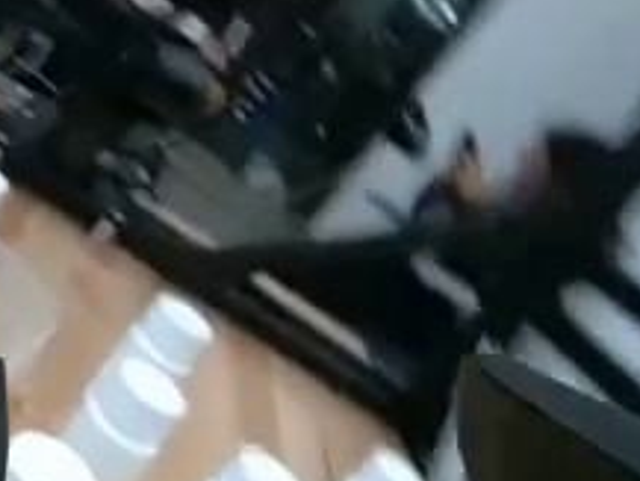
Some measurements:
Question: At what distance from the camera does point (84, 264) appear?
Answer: 67.8 centimeters.

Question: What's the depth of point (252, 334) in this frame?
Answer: 80.7 centimeters.

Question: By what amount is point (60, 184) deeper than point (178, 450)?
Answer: 20.0 centimeters.

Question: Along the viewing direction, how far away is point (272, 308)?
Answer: 84.1 centimeters.

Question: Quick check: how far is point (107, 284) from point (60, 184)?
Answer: 11.1 centimeters.

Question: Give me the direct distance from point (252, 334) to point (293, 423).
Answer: 12.7 centimeters.

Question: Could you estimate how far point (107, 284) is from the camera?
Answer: 67.7 centimeters.

